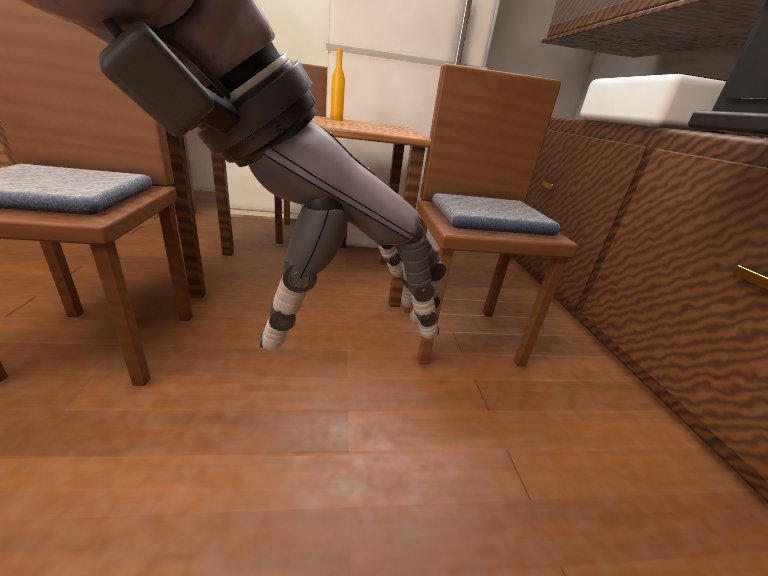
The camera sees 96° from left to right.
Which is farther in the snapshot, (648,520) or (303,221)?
(648,520)

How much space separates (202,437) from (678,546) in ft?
3.85

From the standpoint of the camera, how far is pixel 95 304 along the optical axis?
1357 mm

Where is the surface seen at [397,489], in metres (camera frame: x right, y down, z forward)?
(0.033, 0.488, 0.847)

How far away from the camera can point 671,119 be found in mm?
1267

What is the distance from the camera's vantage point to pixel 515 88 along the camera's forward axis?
3.883 ft

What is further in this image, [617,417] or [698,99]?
[698,99]

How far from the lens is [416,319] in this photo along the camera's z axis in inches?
11.37

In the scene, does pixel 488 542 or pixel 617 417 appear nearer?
pixel 488 542

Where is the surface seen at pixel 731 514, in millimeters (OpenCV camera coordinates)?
(885, 577, 889)

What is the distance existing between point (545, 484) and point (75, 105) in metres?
1.64

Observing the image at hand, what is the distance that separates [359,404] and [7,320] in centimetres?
127.1

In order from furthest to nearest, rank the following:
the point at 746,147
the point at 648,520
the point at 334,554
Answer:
the point at 746,147, the point at 648,520, the point at 334,554

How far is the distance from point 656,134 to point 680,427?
1.04 meters

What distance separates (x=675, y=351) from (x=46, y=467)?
1.80 m

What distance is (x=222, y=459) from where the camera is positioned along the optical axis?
2.831 ft

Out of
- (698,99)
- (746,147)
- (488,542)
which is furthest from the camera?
(698,99)

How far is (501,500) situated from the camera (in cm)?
85.3

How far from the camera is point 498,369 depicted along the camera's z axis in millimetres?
1290

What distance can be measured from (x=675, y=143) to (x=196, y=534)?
1802 mm

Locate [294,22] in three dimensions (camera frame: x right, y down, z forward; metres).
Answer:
(-0.524, -1.553, 2.044)

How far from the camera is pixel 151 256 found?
175.8cm

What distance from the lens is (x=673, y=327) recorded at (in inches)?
46.58
